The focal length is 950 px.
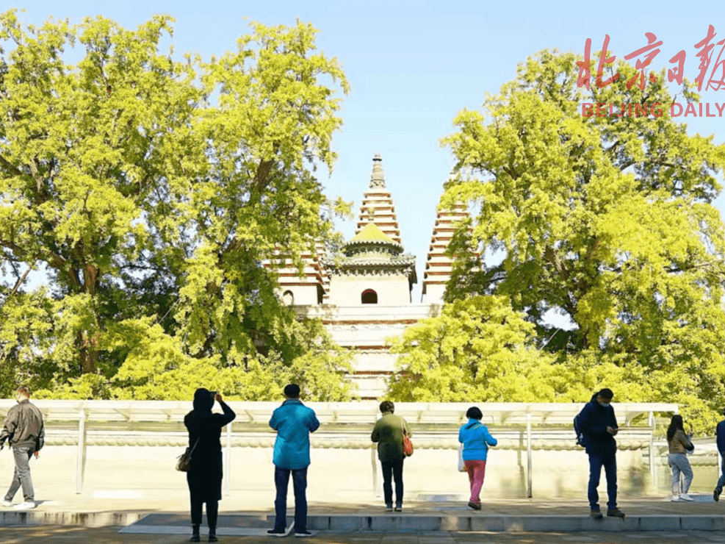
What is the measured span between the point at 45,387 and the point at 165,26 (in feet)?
40.0

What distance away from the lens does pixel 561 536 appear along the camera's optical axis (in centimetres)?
977

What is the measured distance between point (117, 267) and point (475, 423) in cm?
1860

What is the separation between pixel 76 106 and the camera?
1124 inches

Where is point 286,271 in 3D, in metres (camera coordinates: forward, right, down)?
(58.02, -4.68, -0.02)

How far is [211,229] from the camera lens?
28.9 meters

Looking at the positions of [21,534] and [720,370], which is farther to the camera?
[720,370]

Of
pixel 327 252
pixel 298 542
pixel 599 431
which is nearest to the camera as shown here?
pixel 298 542

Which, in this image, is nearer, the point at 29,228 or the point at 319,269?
the point at 29,228

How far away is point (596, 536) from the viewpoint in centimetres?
987

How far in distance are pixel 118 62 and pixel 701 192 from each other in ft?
64.8

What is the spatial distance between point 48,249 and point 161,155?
14.9ft

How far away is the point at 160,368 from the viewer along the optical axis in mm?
26837

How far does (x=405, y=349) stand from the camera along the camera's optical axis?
29486mm

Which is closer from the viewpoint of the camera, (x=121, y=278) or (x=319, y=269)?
(x=121, y=278)

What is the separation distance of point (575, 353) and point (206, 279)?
12.0 metres

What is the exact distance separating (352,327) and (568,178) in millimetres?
20803

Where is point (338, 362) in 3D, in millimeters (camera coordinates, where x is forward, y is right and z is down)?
(31599, -809, 3020)

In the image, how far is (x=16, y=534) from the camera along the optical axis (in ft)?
31.2

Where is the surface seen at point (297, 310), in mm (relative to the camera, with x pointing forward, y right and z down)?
(44276, -3055, 1801)

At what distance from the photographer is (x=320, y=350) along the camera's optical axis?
106 ft

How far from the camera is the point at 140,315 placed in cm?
3014

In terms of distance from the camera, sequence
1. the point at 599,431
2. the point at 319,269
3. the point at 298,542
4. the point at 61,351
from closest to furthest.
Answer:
1. the point at 298,542
2. the point at 599,431
3. the point at 61,351
4. the point at 319,269
